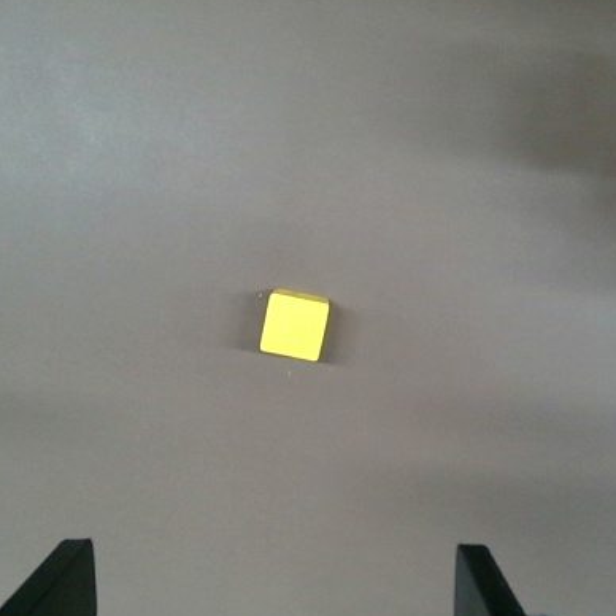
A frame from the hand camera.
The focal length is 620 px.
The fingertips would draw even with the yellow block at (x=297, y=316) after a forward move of 35.0 cm.
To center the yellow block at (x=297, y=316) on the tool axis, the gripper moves 0.6 cm to the left and 3.5 cm up.
